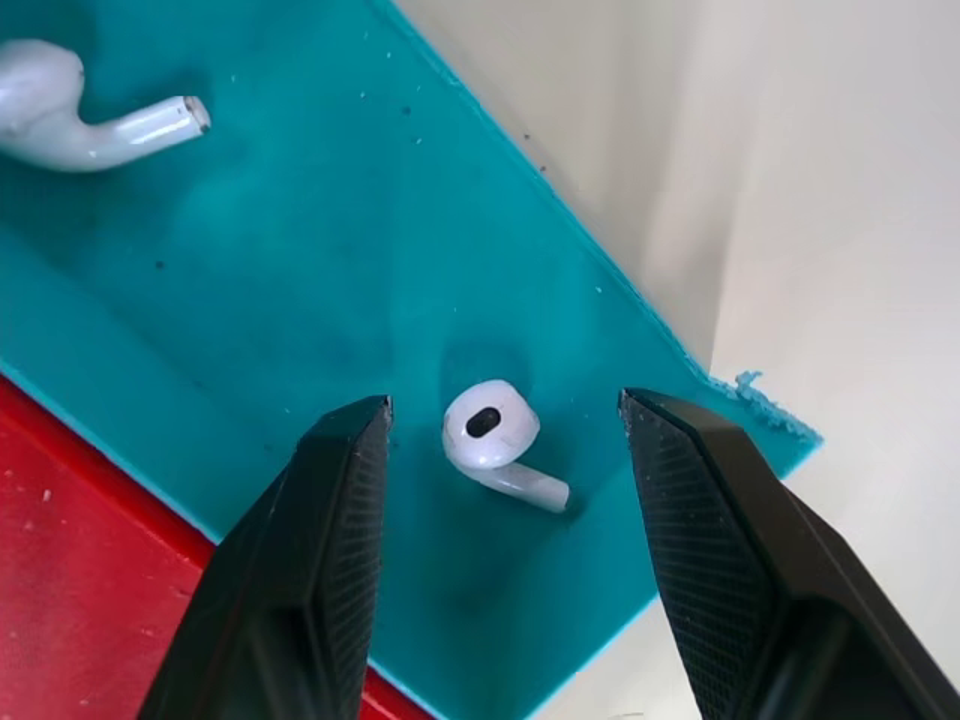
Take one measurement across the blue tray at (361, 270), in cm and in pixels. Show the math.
Physical size: about 8.9 cm
Opposite edges: (144, 485), (502, 132)
Size in pixels = sqrt((502 - 144)^2 + (485 - 132)^2) = 503 px
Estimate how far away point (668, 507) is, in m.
0.082
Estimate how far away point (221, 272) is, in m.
0.115
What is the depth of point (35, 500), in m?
0.091
